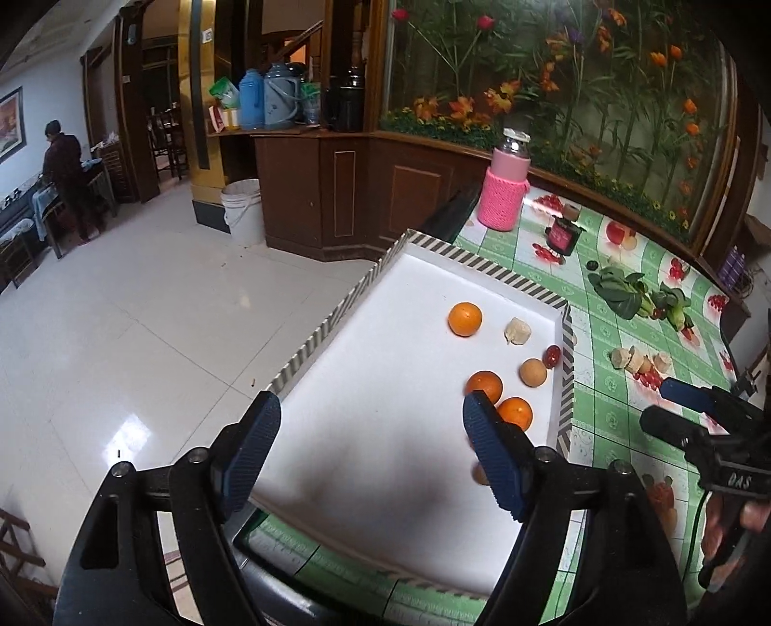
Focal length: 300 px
The orange at pixel (x=464, y=318) is approximately 1.3 inches in width.
Taking depth into account, the tray at pixel (x=370, y=462) and the orange at pixel (x=464, y=318) are 6.2 inches apart.
